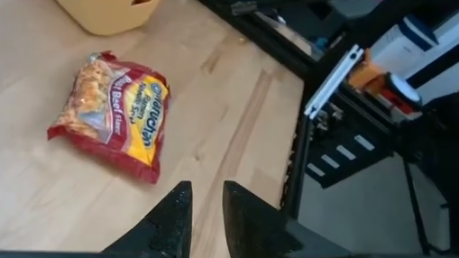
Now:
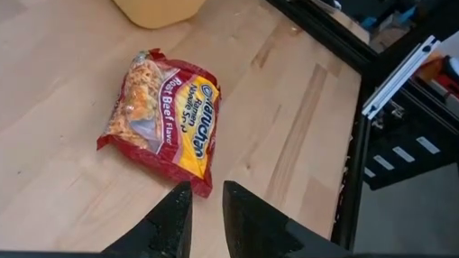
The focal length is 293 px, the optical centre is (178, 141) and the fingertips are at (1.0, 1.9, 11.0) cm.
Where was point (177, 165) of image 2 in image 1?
[125, 153]
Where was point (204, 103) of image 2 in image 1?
[153, 99]
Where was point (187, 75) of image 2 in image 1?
[137, 74]
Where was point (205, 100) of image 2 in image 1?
[154, 96]
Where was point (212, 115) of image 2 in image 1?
[160, 110]
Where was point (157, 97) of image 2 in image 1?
[107, 92]
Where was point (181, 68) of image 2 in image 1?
[132, 68]
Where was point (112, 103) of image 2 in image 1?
[64, 99]
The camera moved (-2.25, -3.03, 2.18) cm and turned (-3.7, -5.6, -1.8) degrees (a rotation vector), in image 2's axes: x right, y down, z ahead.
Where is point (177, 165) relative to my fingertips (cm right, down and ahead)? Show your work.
Same point in image 1: (125, 153)
Lens distortion: small
Without the rotation = (125, 153) rotated by (3.7, 5.6, 1.8) degrees = (154, 133)
Disparity in y = 133 - 165 = -32 px
Pixels from centre = 133 - 141 = -8 px
Depth = (focal length * move down - pixels from centre * move ahead) / disparity = (293 * (-3.03) - (-8) * 2.18) / (-32) = (-887.79 - (-17.44)) / (-32) = -870.35 / (-32) = 27.2 cm
Right of the camera = (x - centre x) * depth / focal length = (177 - 178) * 27.2 / 293 = -0.1 cm
Down from the camera = (y - centre y) * depth / focal length = (165 - 141) * 27.2 / 293 = 2.2 cm
From the fingertips = (right, down, depth) - fingertips = (-0.1, 2.2, 27.2) - (1.0, 1.9, 11.0) = (-1.1, 0.3, 16.2) cm
Between the fingers? no
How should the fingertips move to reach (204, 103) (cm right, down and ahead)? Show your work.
Same point in image 1: (153, 99)
Lens distortion: small
Without the rotation = (153, 99) rotated by (3.7, 5.6, 1.8) degrees = (183, 79)
Disparity in y = 79 - 103 = -24 px
Pixels from centre = 79 - 141 = -62 px
Depth = (focal length * move down - pixels from centre * move ahead) / disparity = (293 * (-3.03) - (-62) * 2.18) / (-24) = (-887.79 - (-135.16)) / (-24) = -752.63 / (-24) = 31.4 cm
Right of the camera = (x - centre x) * depth / focal length = (204 - 178) * 31.4 / 293 = 2.8 cm
Down from the camera = (y - centre y) * depth / focal length = (103 - 141) * 31.4 / 293 = -4.1 cm
From the fingertips = (right, down, depth) - fingertips = (2.8, -4.1, 31.4) - (1.0, 1.9, 11.0) = (1.8, -6.0, 20.4) cm
Between the fingers? no
